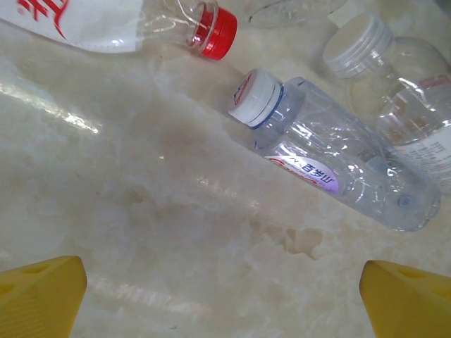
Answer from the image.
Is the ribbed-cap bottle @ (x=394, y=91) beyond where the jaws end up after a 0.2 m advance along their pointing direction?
Nope.
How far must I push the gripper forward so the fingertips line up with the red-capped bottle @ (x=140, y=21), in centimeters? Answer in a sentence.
The axial distance from the jaws to the red-capped bottle @ (x=140, y=21) is 9.2 cm.
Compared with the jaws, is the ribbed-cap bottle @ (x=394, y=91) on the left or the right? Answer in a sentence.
Relative to my fingers, the ribbed-cap bottle @ (x=394, y=91) is on my right.
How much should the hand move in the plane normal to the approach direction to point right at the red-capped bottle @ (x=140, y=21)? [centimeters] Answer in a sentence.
Aligning the claw with the red-capped bottle @ (x=140, y=21) in the gripper frame takes 4.3 cm left and 7.9 cm up.
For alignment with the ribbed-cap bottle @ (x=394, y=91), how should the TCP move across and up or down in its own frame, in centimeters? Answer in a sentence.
The in-plane displacement from the gripper axis to the ribbed-cap bottle @ (x=394, y=91) amounts to 11.6 cm right and 3.9 cm up.
